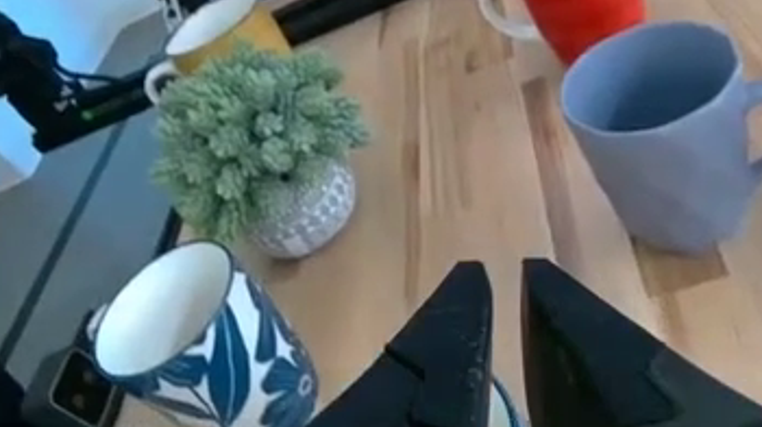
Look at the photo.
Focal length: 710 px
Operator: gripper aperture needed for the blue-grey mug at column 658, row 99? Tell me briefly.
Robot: Maybe 4.4 inches.
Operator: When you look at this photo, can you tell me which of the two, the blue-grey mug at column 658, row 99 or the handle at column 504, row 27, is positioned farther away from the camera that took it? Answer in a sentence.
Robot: I think the handle.
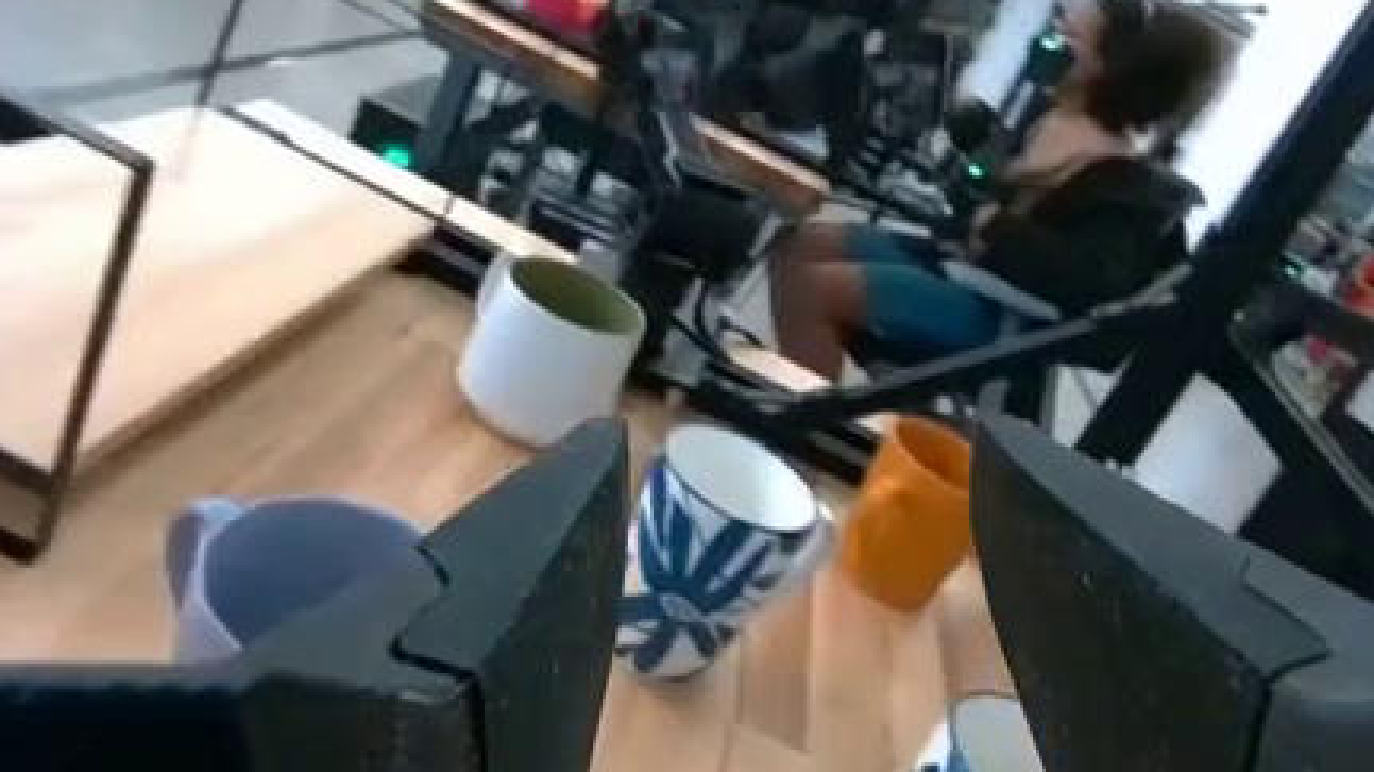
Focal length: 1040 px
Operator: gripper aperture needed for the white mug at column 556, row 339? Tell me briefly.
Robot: Maybe 4.0 inches.
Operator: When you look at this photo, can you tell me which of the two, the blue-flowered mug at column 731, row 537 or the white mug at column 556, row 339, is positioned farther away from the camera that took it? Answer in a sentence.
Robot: I think the white mug.
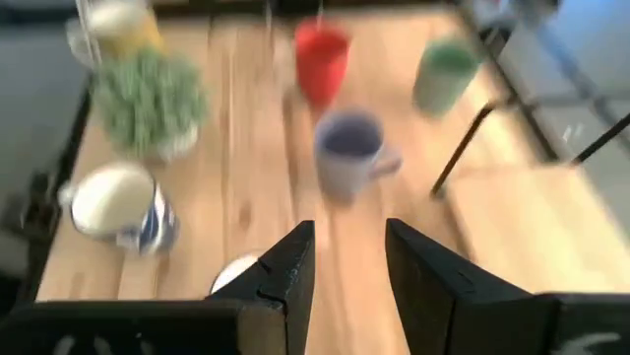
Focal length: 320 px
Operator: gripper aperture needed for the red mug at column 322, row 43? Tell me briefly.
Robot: Maybe 3.0 inches.
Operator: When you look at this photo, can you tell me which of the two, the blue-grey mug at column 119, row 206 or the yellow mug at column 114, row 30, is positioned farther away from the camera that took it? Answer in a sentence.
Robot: I think the yellow mug.
